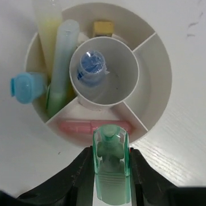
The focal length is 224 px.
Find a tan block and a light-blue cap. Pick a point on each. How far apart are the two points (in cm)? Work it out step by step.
Tan block: pixel (104, 28), depth ≈ 24.7 cm
Light-blue cap: pixel (24, 88), depth ≈ 16.4 cm
Gap across the image ≈ 9.6 cm
Depth gap = 24.7 - 16.4 = 8.3 cm
Total distance = sqrt(gap across the image^2 + depth gap^2) = sqrt(9.6^2 + 8.3^2) = 12.7 cm
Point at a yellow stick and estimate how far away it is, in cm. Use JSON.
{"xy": [47, 24], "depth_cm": 19.1}
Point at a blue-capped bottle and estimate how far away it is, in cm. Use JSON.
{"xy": [91, 66], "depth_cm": 15.8}
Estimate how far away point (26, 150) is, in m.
0.297
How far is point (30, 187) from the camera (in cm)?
29.8
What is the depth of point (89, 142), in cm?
24.0
